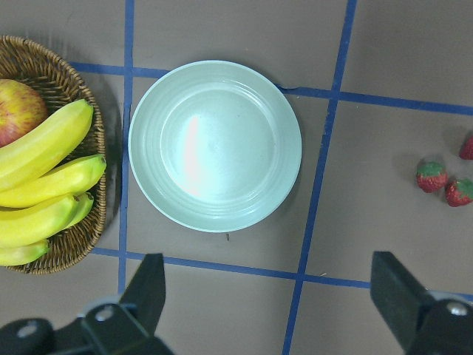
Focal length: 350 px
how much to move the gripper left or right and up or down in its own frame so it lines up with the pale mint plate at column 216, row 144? left by 4.8 centimetres; up by 2.3 centimetres
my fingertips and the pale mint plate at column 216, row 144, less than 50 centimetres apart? yes
